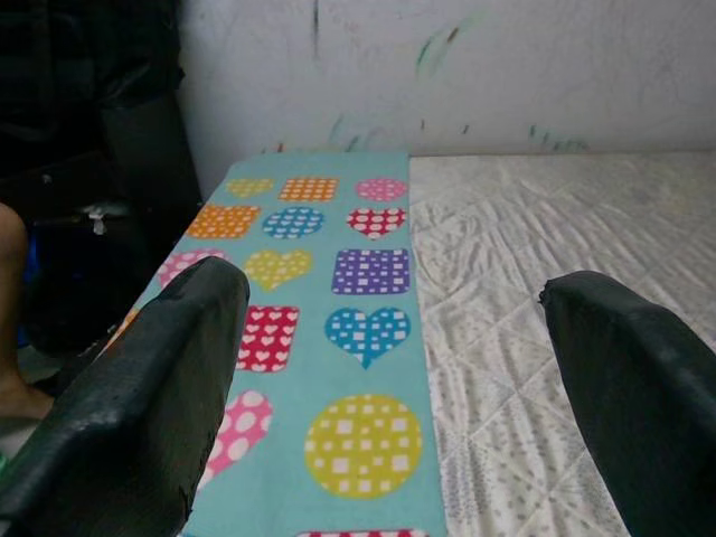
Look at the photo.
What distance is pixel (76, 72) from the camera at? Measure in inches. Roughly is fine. It's 34 inches away.
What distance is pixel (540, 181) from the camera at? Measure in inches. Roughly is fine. It's 43 inches away.
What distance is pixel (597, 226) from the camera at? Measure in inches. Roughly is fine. It's 36 inches away.
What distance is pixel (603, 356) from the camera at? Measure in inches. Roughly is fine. It's 3 inches away.
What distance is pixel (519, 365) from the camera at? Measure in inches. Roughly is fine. It's 24 inches away.
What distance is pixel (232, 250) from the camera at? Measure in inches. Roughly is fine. It's 35 inches away.
